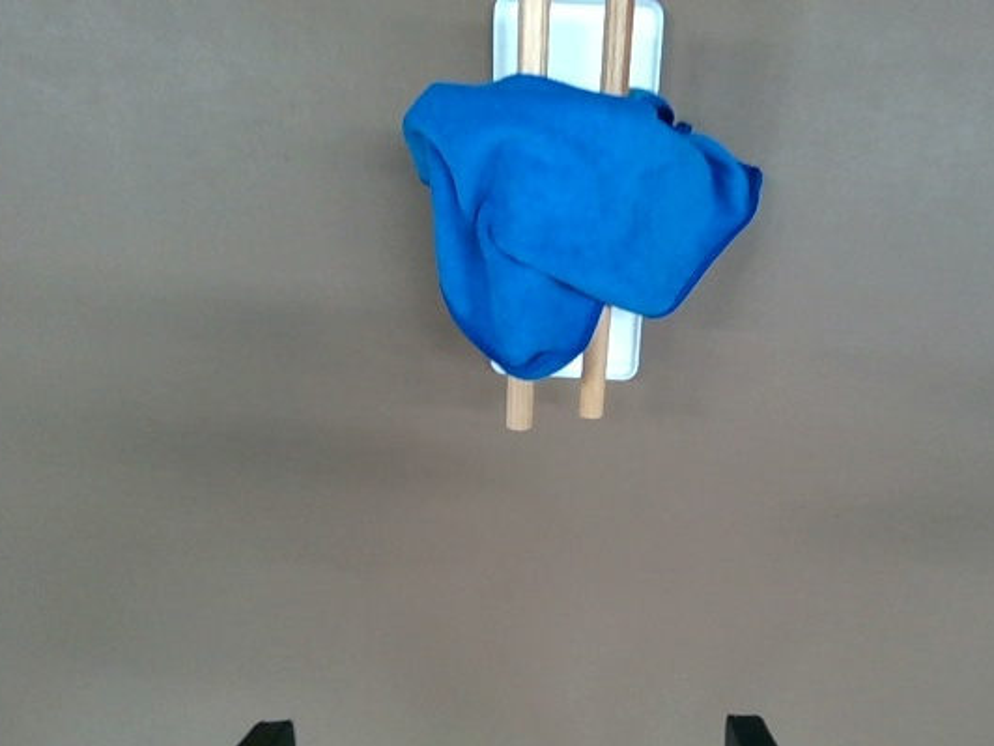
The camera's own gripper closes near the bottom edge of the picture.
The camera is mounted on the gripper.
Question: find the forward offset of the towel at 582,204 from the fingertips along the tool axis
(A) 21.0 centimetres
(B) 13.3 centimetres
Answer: (A) 21.0 centimetres

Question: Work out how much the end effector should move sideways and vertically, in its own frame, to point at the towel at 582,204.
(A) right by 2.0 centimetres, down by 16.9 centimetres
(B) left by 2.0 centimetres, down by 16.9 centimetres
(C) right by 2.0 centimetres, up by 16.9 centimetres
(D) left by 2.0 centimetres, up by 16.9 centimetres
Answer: (C) right by 2.0 centimetres, up by 16.9 centimetres

